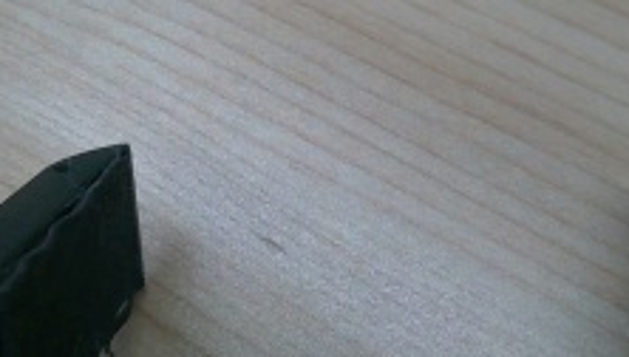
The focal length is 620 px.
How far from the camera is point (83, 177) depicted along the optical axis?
78mm

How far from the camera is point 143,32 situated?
124 millimetres

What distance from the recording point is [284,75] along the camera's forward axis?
0.117 m

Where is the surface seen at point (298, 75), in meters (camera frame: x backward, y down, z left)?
(-0.117, -0.020, 0.003)

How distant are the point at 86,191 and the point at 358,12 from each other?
2.69 inches

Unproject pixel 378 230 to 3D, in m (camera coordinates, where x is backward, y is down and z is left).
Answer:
(-0.104, 0.009, -0.011)

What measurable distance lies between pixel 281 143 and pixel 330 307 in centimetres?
3.1

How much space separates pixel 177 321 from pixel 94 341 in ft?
0.082

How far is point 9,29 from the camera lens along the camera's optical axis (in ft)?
0.417

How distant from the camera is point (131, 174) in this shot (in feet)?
0.281

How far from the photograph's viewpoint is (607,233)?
0.100 m

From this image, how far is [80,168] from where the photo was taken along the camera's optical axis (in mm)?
80

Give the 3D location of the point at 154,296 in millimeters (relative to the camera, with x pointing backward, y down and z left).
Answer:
(-103, 19, 26)

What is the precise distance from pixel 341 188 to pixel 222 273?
24 mm

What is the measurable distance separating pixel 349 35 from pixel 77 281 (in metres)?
0.070

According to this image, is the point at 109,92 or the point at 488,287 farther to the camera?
the point at 109,92

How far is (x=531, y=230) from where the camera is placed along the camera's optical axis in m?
0.102

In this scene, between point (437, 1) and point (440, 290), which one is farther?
point (437, 1)

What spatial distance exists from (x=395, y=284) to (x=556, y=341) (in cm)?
2.6

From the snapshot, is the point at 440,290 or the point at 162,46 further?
the point at 162,46

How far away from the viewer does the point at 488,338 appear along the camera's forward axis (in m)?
0.096
